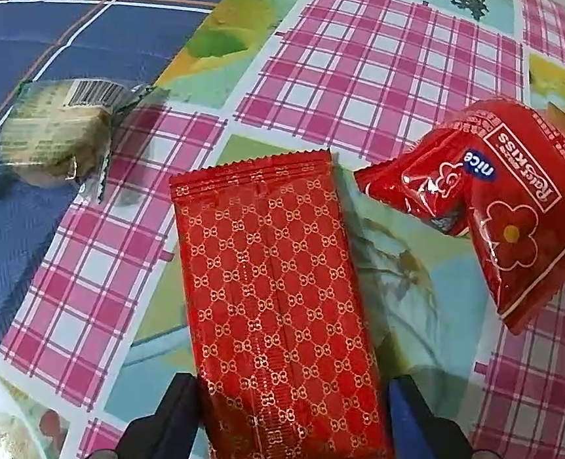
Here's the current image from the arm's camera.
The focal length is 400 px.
Of the spot at pixel (223, 286) and the spot at pixel (46, 41), the shallower in depth is the spot at pixel (223, 286).
The range from the camera to the spot at pixel (396, 237) is 14.0 centimeters.
Of the spot at pixel (124, 107) and the spot at pixel (460, 437), the one nearer the lens is the spot at pixel (460, 437).
From the lens, the spot at pixel (266, 235) is about 12.9 centimeters away.
The distance between the lens and the spot at pixel (224, 46) is 18.4 centimeters.
